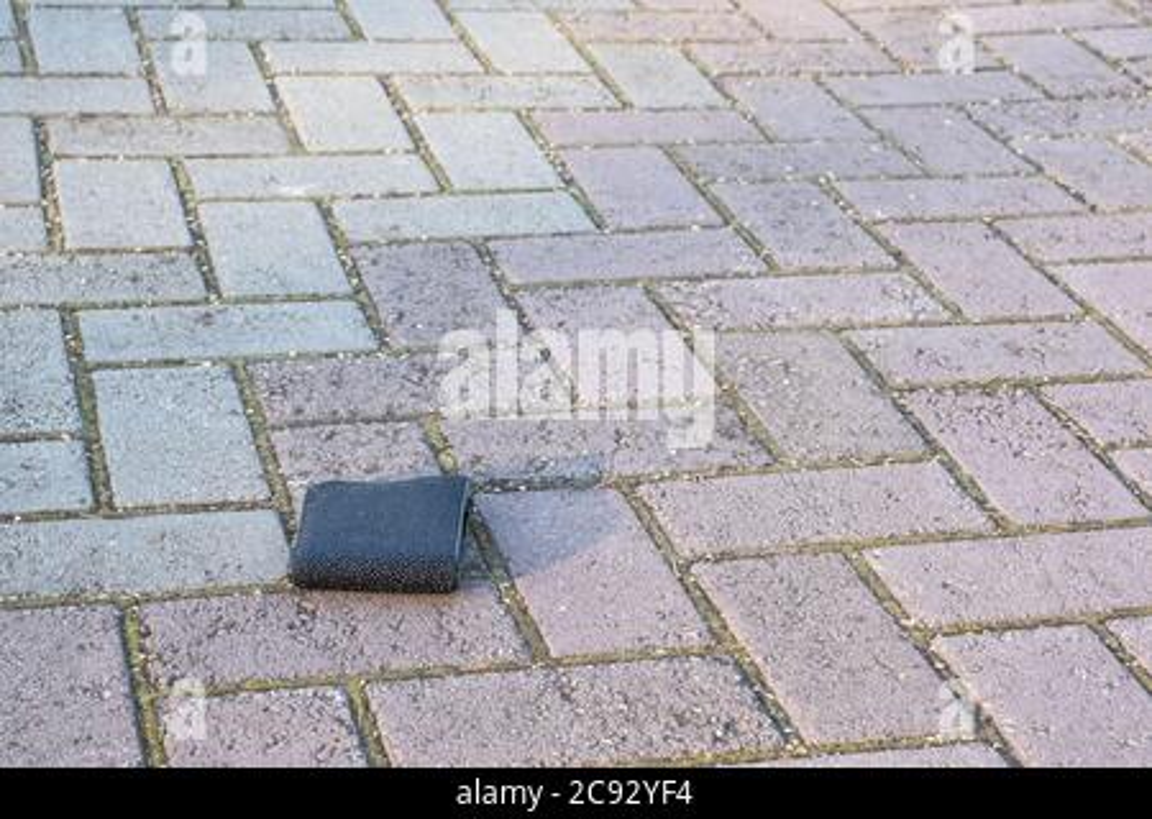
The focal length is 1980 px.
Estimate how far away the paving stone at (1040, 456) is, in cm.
295.3
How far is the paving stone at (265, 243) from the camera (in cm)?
346.3
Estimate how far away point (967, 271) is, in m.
3.566
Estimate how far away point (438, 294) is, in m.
3.363
